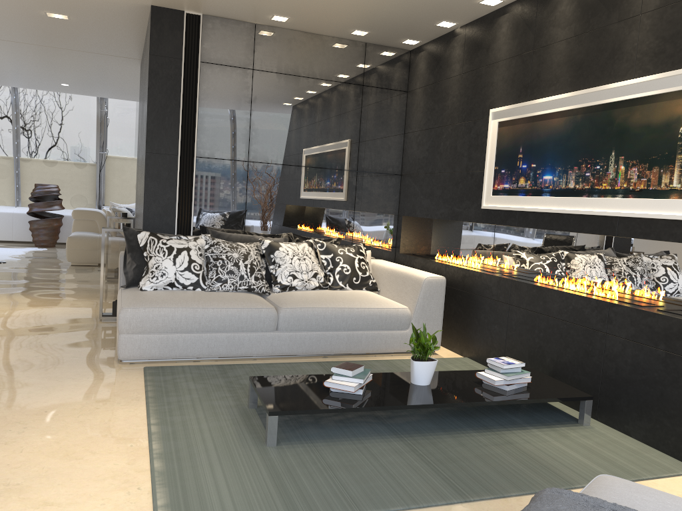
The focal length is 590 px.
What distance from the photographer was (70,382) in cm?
375

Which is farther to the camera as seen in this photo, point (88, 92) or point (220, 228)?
point (88, 92)

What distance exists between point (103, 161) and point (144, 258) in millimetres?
8338

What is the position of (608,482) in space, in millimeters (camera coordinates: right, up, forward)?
(848, -719, 1873)

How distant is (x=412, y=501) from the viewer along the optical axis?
2.50 m

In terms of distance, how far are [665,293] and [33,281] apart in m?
7.02

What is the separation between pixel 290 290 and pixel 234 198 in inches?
47.1

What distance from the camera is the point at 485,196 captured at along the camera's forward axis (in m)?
4.83

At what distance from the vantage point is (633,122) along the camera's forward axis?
3.47m

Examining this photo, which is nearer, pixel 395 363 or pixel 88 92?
pixel 395 363

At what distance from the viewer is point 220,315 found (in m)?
4.40

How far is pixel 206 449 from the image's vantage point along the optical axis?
288 cm

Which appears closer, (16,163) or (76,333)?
(76,333)

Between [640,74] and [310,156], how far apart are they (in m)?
3.24

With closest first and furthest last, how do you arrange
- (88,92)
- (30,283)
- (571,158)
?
(571,158) → (30,283) → (88,92)

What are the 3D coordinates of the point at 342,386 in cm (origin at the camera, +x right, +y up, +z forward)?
(1, -72, 325)

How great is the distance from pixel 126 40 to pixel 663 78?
5566 millimetres

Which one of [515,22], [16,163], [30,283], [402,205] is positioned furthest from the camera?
[16,163]

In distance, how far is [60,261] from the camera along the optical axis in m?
9.64

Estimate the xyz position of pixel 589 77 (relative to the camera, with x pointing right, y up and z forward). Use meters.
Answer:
(1.61, 1.15, 3.82)

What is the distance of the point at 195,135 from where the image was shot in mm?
5540

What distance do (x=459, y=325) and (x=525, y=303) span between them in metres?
0.91

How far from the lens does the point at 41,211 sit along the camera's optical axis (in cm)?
1128
